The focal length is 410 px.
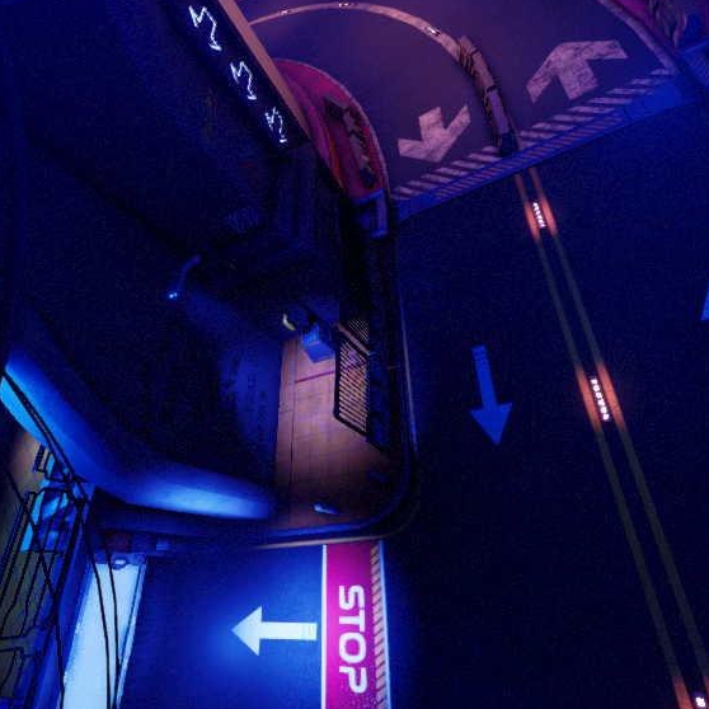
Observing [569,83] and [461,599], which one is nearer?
[461,599]

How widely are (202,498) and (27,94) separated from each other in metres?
9.28

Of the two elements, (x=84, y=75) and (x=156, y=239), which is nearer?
(x=84, y=75)

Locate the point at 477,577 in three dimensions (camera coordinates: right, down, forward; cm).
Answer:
(286, 521, 923)

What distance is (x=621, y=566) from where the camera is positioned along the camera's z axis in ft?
26.6

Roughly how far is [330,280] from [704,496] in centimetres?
1041

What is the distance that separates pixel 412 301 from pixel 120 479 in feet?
31.7

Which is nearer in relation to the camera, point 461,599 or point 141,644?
point 461,599

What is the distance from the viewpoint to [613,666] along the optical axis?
7.50m

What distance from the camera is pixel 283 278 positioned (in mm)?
12504

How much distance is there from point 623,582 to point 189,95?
13.9m

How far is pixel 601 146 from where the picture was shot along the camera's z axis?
41.9 ft

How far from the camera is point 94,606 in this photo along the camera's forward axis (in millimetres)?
8697

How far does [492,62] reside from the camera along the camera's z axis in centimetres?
1709

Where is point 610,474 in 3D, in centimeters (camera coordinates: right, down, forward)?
(571, 269, 888)

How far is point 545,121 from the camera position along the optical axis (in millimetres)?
14336

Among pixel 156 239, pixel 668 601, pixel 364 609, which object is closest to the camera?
pixel 668 601

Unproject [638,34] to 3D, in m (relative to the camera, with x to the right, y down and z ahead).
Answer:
(9.56, -10.71, 14.03)

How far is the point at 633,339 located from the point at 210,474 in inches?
436

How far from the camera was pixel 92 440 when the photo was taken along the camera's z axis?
8126mm

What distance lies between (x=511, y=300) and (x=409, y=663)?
9768 millimetres

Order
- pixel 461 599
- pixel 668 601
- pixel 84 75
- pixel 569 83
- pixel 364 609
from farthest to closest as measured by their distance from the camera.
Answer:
1. pixel 569 83
2. pixel 364 609
3. pixel 461 599
4. pixel 84 75
5. pixel 668 601

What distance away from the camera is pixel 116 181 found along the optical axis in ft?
32.8
